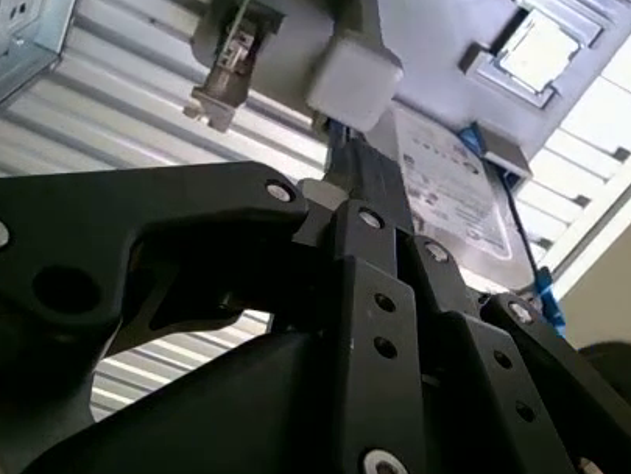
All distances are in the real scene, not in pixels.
The Euclidean distance from pixel 262,180 to pixel 44,237 measures 4.5 cm.
The Euclidean distance from pixel 22,242 to pixel 234,459 measures 3.5 cm.
The Euclidean distance from pixel 84,128 to pixel 519,276 measures 27.8 cm.
From the viewpoint of this photo, pixel 262,180 is 11.3 cm away.
Pixel 363,89 has a depth from the camera of 21.7 cm.
The depth of pixel 519,276 is 27.2 cm.
The depth of pixel 84,128 is 39.1 cm.
